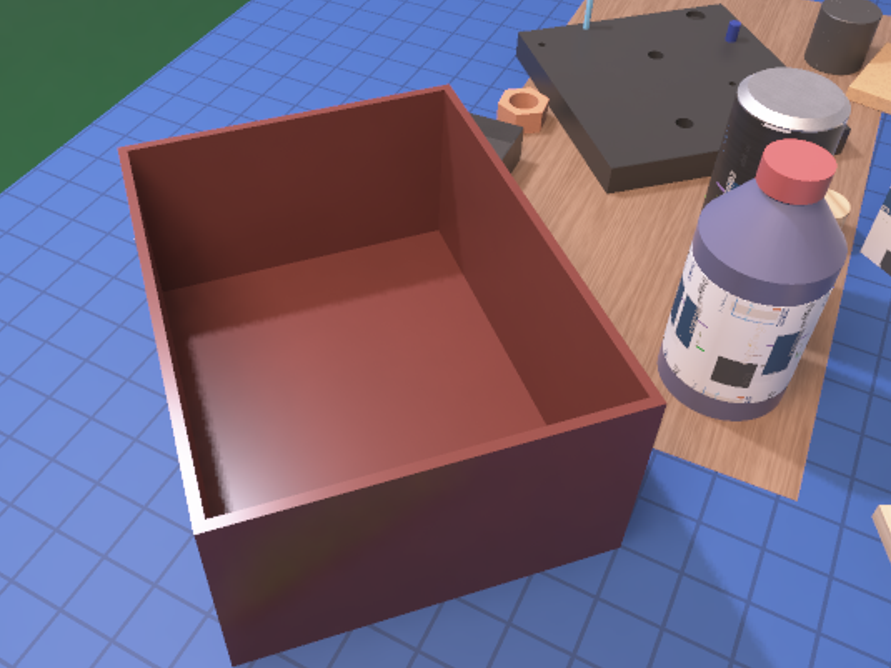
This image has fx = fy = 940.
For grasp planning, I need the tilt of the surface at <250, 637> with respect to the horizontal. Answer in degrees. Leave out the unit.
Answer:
90
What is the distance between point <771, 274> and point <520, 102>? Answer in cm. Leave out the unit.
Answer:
30.0
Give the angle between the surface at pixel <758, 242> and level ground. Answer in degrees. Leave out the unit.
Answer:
55
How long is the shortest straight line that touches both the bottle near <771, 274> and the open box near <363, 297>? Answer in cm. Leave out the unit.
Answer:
6.8
